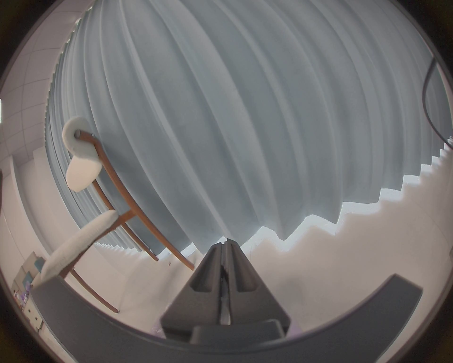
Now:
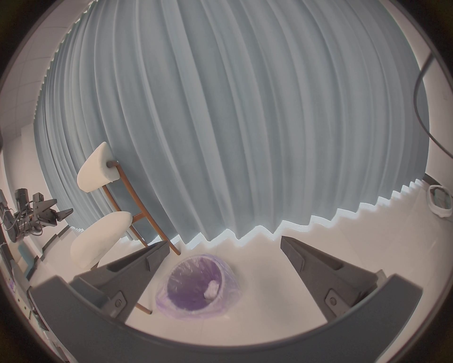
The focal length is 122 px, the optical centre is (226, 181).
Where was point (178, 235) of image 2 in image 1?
[192, 244]
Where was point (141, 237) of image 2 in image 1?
[148, 248]
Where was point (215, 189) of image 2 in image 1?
[238, 165]
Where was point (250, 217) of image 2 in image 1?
[298, 203]
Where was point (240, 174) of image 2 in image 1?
[275, 126]
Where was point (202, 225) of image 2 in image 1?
[224, 224]
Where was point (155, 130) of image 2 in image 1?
[143, 97]
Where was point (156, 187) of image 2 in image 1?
[150, 173]
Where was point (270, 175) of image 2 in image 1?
[325, 119]
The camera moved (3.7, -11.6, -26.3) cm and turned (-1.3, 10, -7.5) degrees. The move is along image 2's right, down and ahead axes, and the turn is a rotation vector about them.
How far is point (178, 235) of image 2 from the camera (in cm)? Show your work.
Same point in image 1: (192, 244)
Lens distortion: too large to triangulate
Depth by eye ≈ 80.8 cm
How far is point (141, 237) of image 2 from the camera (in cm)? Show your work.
Same point in image 1: (148, 248)
Lens distortion: too large to triangulate
Depth by eye ≈ 80.5 cm
